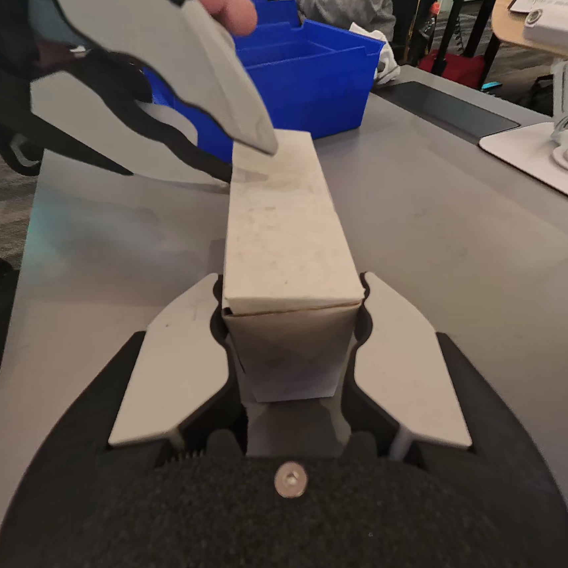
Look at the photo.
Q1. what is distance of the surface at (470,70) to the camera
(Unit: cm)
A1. 198.3 cm

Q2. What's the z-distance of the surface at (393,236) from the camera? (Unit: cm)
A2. 27.3 cm

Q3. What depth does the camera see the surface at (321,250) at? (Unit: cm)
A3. 11.2 cm

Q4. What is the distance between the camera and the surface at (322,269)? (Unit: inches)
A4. 4.1 in

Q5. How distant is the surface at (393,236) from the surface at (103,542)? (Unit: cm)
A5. 28.6 cm

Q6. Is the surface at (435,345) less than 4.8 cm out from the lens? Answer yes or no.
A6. no

